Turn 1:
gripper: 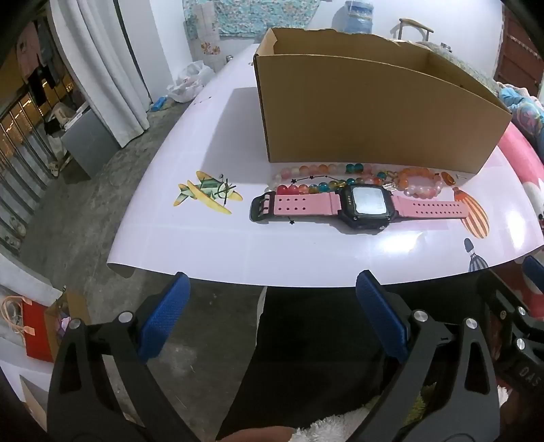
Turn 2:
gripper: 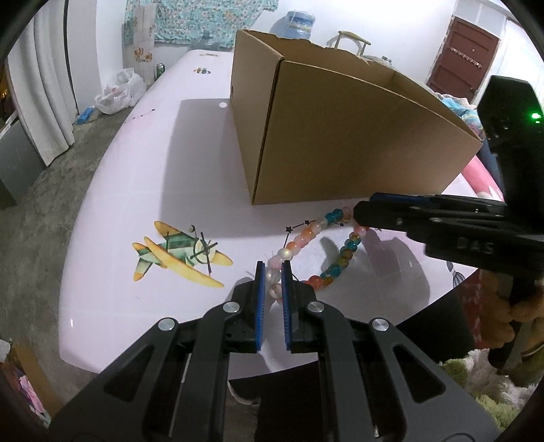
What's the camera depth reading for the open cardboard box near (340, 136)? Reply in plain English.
I'd estimate 131 mm.

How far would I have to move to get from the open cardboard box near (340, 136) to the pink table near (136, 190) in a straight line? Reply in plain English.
Roughly 174 mm in a straight line.

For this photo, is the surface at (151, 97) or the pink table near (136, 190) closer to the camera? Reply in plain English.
Looks like the pink table near (136, 190).

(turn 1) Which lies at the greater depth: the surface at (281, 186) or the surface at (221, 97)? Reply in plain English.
Farther: the surface at (221, 97)

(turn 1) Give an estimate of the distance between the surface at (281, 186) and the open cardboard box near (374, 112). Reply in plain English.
It comes to 112 mm.

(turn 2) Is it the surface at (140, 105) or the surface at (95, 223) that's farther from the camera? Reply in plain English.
The surface at (140, 105).

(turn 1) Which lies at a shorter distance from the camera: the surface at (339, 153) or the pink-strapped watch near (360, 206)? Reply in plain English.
I'd say the pink-strapped watch near (360, 206).

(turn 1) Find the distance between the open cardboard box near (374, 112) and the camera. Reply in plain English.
Maybe 155 mm.

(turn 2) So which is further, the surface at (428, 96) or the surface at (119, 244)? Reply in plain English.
the surface at (428, 96)

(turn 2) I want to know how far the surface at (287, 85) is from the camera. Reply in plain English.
Somewhere near 94 mm.

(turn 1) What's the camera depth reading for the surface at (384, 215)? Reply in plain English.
156 mm, roughly.

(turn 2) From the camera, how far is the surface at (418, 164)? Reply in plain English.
It's roughly 177 mm from the lens.

